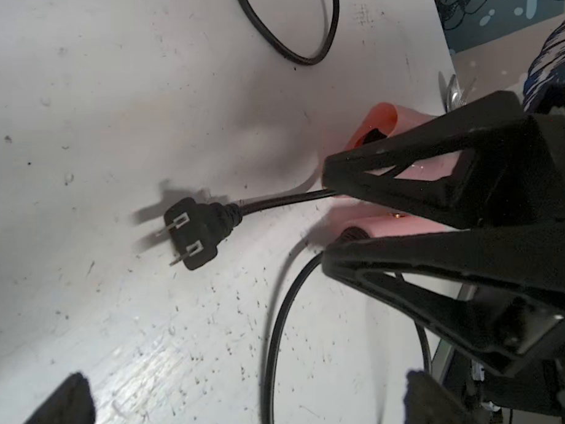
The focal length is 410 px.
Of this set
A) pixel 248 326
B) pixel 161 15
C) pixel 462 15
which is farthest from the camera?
pixel 462 15

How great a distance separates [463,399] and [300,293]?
241 mm

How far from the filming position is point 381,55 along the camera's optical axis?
391 millimetres

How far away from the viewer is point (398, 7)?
44.3 cm

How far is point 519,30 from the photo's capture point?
56.8 cm

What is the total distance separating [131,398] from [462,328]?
13.0 centimetres

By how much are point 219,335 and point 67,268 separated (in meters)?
0.082

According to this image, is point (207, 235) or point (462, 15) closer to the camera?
point (207, 235)

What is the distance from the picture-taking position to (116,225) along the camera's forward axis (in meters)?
0.168

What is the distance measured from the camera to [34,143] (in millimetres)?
143

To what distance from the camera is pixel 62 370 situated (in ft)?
0.487

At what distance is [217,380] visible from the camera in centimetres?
20.3

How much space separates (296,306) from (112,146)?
5.53 inches

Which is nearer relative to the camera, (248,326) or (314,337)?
(248,326)

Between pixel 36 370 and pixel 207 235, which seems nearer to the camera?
pixel 36 370

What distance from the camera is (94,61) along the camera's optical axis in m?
0.164

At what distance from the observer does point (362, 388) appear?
0.299 meters

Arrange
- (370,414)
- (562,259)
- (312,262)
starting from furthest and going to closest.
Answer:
(370,414) > (312,262) > (562,259)

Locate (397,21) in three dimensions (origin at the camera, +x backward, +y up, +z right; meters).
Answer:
(-0.438, 0.193, 0.122)

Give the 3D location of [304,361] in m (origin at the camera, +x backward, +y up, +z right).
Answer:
(-0.255, -0.079, 0.011)

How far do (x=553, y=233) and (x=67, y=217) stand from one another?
16.4 cm

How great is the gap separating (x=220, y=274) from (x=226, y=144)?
64 mm

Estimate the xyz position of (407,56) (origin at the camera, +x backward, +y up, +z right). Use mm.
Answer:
(-443, 159, 133)
